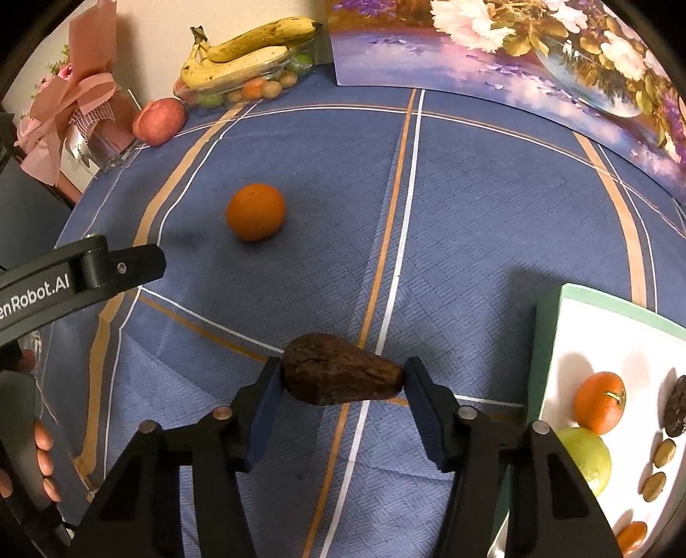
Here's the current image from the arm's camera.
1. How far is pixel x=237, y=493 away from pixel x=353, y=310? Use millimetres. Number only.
107
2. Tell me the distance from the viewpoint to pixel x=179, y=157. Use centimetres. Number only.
23.6
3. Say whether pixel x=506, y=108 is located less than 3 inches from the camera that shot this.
no
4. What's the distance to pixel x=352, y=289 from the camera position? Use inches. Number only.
5.7
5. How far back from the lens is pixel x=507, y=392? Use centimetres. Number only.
11.0
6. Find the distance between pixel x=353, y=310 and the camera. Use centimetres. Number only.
14.0
